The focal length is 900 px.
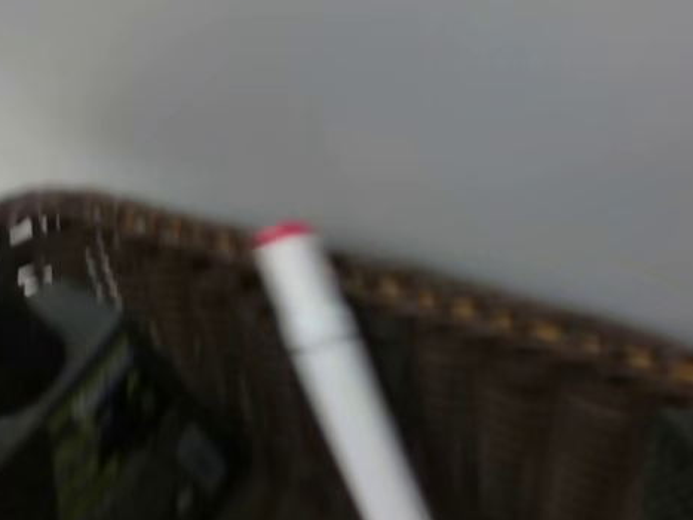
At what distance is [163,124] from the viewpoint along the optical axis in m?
0.35

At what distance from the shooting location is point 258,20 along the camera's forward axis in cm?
28.2

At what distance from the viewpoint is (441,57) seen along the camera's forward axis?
0.26 meters

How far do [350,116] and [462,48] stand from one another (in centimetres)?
5.4

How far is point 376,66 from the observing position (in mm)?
271

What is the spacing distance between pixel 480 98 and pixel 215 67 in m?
0.10

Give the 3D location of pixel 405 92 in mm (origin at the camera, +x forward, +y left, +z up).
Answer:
(274, -18, 51)

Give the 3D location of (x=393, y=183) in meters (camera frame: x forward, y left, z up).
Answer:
(0.308, -0.016, 0.026)

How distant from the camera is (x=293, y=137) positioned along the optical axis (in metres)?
0.32

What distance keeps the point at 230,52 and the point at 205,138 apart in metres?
0.05

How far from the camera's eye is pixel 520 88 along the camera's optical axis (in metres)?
0.25

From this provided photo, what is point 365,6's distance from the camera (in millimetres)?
256

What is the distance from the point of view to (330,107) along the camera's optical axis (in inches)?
11.64
